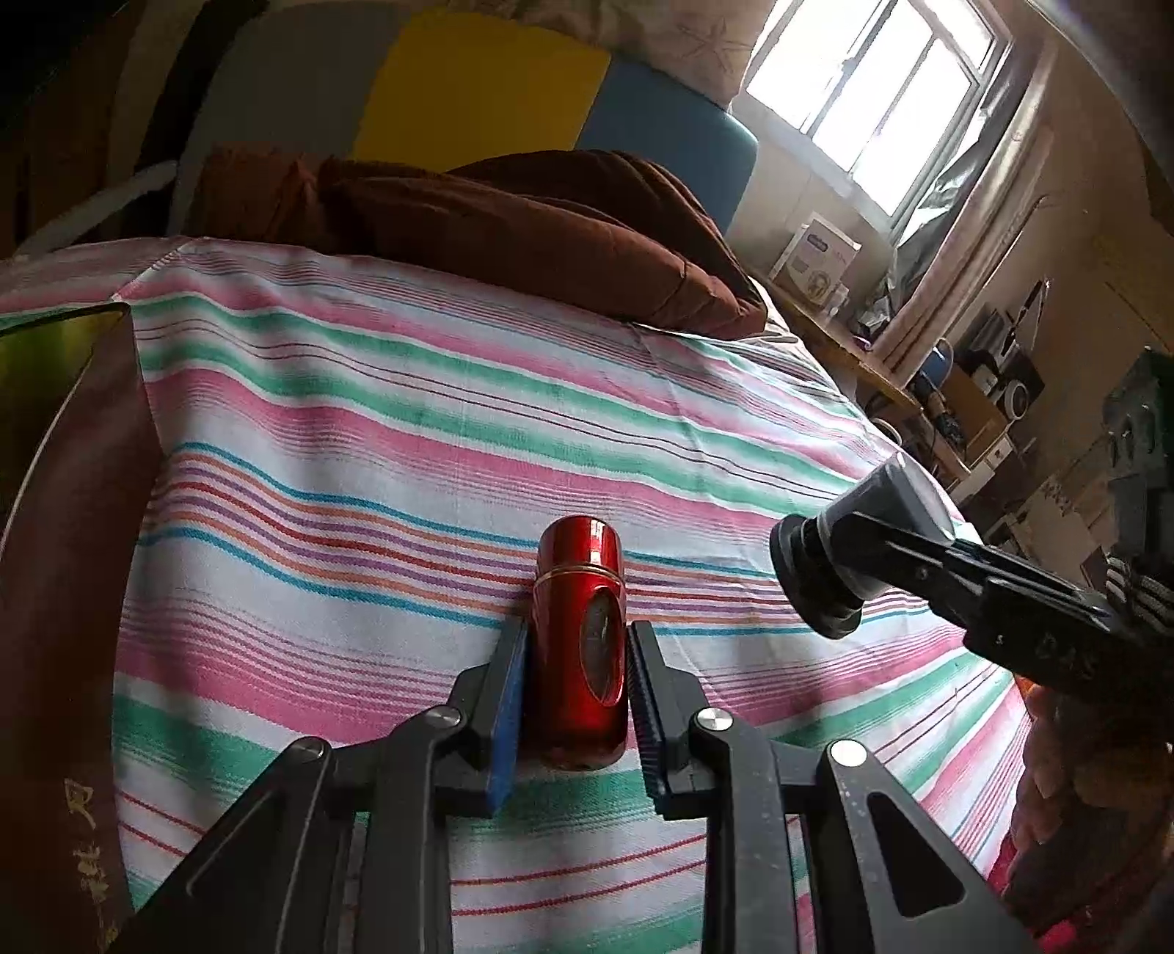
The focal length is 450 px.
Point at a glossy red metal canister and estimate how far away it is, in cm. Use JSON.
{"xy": [577, 700], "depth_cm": 9.7}
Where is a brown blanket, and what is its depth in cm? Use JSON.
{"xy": [601, 233], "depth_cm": 27.7}
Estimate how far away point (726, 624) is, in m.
0.17
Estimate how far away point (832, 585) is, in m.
0.14
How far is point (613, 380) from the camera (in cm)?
25.7
